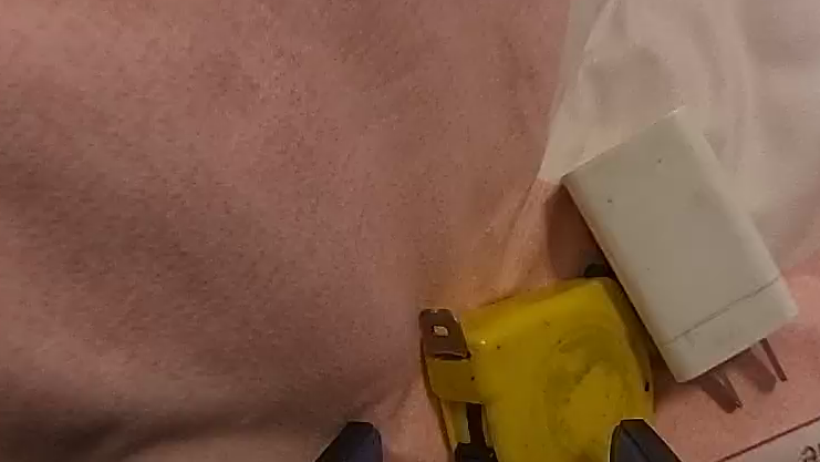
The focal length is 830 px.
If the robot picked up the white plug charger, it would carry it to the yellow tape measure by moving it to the left in the frame.
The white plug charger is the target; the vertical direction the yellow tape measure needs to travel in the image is up.
